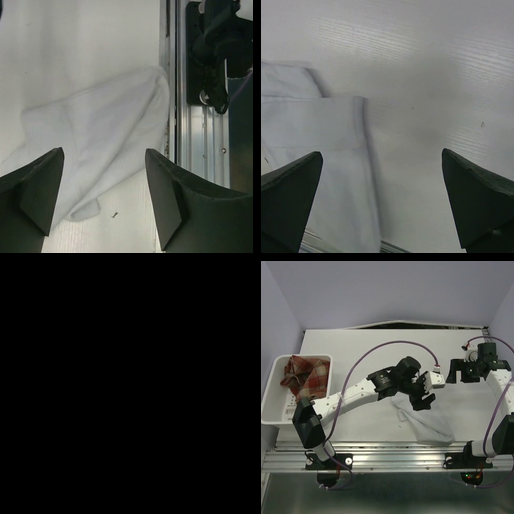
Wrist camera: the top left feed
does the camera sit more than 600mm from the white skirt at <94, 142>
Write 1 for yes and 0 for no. 0
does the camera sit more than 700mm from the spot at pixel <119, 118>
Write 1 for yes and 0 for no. 0
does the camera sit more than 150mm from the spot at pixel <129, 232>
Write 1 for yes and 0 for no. 1
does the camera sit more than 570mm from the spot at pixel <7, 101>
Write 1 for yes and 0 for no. 0
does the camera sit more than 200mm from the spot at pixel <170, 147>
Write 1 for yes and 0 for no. 1
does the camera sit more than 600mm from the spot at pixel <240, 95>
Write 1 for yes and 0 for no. 0
